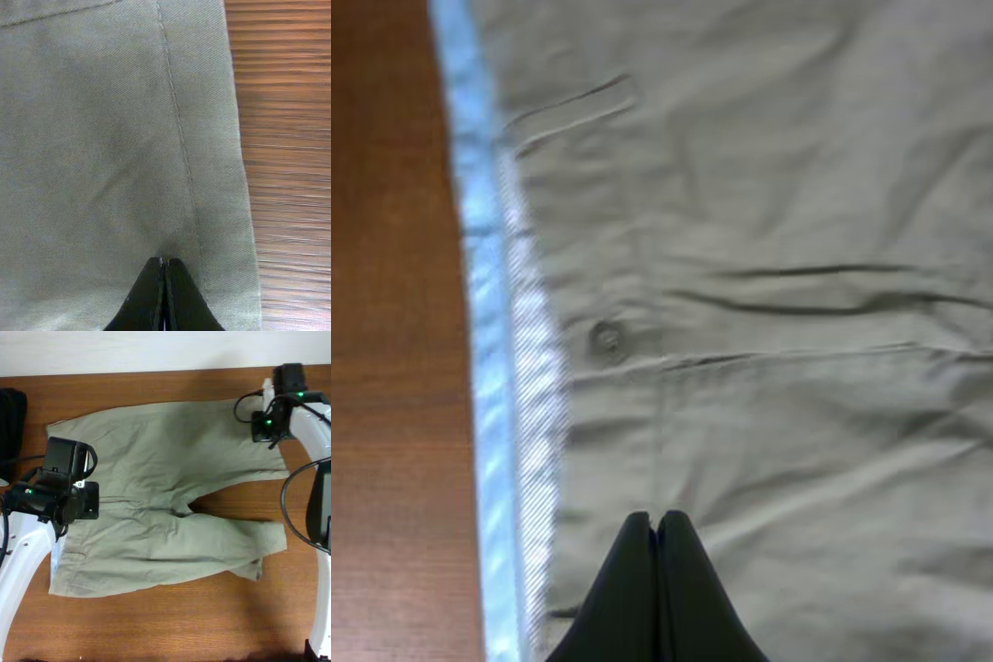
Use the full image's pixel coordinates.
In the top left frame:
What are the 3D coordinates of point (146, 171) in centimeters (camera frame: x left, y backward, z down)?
(0.6, -9.8, 0.2)

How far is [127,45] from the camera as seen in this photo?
0.095 meters

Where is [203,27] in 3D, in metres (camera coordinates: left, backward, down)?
(-0.012, -0.092, -0.043)

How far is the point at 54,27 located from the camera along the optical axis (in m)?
0.098

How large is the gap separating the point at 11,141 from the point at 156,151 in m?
0.052

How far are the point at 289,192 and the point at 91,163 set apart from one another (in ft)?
0.214

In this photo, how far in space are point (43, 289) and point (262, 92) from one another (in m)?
0.102

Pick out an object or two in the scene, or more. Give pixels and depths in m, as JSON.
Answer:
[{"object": "leg hem", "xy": [241, 184], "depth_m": 0.095}]

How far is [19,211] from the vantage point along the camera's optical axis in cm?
10.6

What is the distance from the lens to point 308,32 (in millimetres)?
91

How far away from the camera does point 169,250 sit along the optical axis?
0.100 m

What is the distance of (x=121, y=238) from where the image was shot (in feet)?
0.336

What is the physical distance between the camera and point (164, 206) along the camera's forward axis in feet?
0.323

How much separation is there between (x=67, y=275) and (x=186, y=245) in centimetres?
4.5

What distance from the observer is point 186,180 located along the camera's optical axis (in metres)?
0.096
